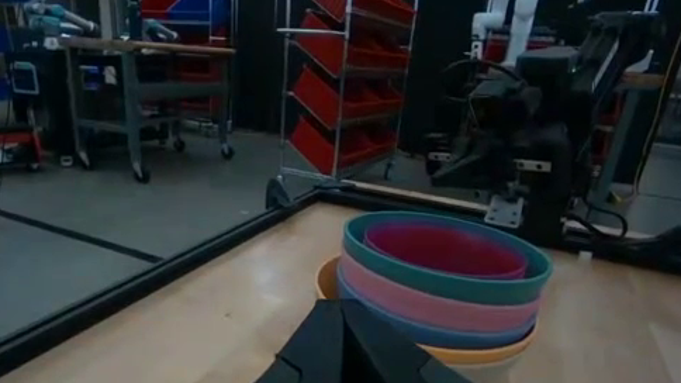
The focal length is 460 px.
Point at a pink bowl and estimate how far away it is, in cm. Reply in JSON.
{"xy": [445, 313], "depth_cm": 26.8}
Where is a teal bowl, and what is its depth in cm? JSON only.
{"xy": [486, 292], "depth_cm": 26.2}
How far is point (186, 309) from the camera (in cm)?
44.8
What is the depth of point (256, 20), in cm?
459.7
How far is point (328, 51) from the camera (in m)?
3.001
